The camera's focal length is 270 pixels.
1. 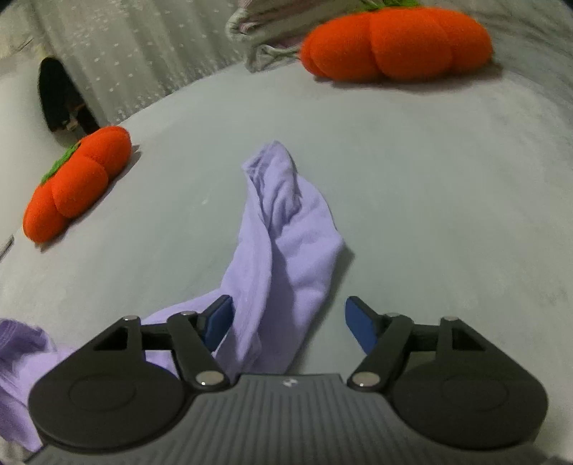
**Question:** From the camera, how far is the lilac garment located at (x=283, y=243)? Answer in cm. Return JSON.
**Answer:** {"result_cm": 18.0}

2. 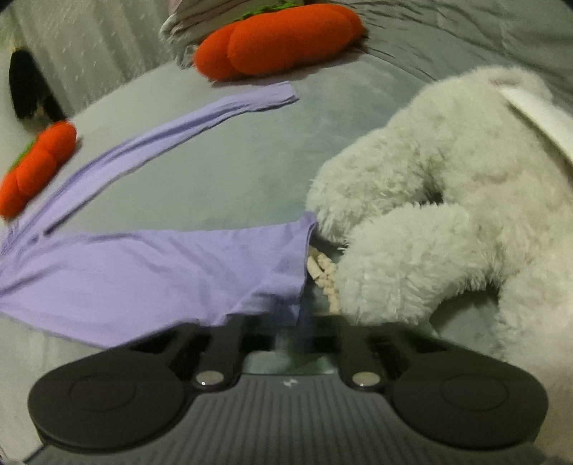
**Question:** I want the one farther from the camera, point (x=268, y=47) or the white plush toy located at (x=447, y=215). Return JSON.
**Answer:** {"result": "point (x=268, y=47)"}

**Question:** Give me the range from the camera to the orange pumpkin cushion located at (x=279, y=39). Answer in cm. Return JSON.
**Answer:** {"result_cm": 35.5}

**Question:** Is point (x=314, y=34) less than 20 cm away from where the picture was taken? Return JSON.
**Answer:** {"result": false}

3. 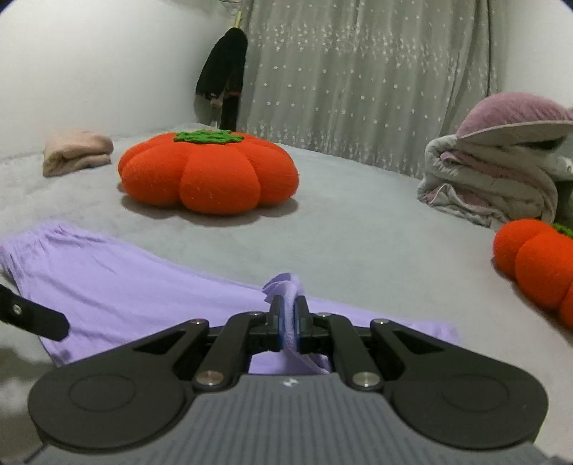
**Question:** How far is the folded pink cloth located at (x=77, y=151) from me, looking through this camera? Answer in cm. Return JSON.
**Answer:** {"result_cm": 51.0}

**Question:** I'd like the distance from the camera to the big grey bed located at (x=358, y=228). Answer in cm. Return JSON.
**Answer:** {"result_cm": 46.6}

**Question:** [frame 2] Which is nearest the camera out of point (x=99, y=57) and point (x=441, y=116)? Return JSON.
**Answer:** {"result": "point (x=441, y=116)"}

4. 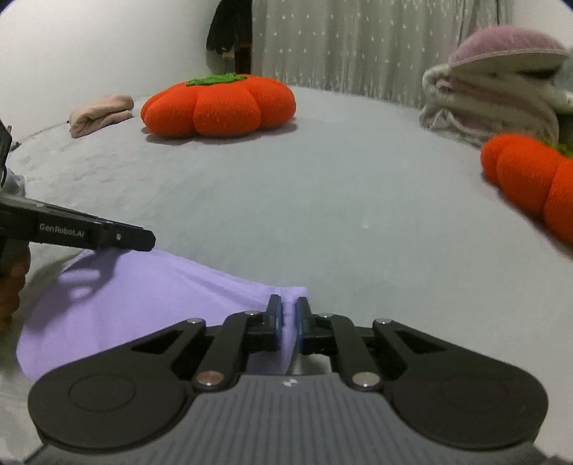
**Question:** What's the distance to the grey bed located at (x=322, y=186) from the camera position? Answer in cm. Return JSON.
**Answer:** {"result_cm": 33.3}

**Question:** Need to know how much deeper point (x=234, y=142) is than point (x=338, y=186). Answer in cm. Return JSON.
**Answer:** {"result_cm": 12.6}

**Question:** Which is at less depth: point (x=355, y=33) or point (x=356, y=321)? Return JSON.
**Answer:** {"result": "point (x=356, y=321)"}

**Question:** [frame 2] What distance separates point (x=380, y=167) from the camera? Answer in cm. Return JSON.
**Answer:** {"result_cm": 16.3}

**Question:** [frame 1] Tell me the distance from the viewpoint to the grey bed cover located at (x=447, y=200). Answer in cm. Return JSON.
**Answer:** {"result_cm": 17.8}

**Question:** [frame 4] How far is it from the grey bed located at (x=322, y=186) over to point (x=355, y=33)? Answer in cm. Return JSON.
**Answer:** {"result_cm": 215.6}

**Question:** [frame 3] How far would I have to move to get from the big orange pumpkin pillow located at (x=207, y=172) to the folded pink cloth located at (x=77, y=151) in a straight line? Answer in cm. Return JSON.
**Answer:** {"result_cm": 47.1}

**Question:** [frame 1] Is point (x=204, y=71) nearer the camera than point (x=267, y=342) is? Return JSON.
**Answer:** {"result": false}

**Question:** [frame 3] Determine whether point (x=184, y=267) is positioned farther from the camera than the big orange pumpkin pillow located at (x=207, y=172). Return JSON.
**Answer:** {"result": false}

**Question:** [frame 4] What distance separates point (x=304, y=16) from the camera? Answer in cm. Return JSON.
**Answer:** {"result_cm": 176.2}

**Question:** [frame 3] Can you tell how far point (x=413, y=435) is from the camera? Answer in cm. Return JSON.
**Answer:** {"result_cm": 3.4}

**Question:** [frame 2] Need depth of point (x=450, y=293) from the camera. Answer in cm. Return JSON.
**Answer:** {"result_cm": 11.9}

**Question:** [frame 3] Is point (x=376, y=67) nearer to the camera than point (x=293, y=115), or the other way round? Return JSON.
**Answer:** {"result": "point (x=376, y=67)"}

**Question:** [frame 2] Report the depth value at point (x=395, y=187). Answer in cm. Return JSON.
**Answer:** {"result_cm": 15.8}

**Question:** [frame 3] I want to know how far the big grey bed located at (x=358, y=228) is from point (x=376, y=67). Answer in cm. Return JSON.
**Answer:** {"result_cm": 199.2}

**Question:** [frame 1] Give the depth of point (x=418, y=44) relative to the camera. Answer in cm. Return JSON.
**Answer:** {"result_cm": 26.2}

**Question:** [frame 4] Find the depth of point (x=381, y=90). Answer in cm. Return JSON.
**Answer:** {"result_cm": 186.7}

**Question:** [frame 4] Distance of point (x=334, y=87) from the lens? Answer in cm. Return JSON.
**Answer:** {"result_cm": 205.9}

